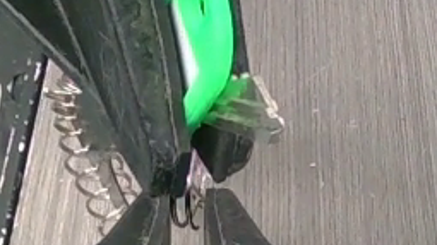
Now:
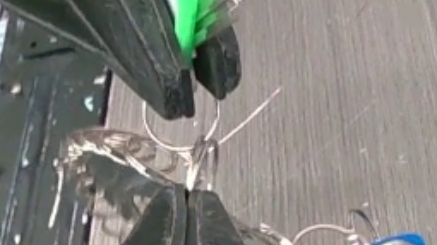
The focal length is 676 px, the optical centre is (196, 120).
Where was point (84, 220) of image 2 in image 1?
[21, 148]
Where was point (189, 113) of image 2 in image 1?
moved
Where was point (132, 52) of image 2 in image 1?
moved
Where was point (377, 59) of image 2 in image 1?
[339, 19]
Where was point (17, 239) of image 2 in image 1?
out of view
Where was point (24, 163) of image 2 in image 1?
out of view
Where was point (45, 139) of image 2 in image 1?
out of view
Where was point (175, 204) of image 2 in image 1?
on the gripper
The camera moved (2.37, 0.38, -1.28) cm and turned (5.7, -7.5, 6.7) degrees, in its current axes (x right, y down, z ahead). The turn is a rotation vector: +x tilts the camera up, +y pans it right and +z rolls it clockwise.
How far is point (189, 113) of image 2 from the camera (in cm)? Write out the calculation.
Same point in image 1: it moved, so can't triangulate
Depth by eye ~ 13.6 cm
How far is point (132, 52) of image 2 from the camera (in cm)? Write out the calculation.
Same point in image 1: it moved, so can't triangulate
Depth by eye ~ 14.0 cm
